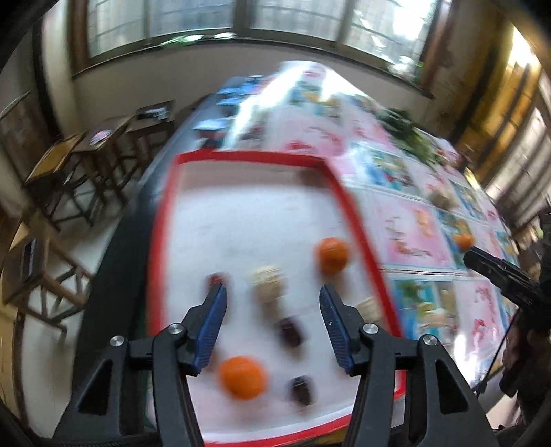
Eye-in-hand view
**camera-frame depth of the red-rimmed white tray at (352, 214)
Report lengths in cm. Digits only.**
23.7

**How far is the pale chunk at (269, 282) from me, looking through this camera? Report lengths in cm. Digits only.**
16.4

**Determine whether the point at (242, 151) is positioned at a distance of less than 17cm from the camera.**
No.

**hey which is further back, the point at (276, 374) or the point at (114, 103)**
point at (114, 103)

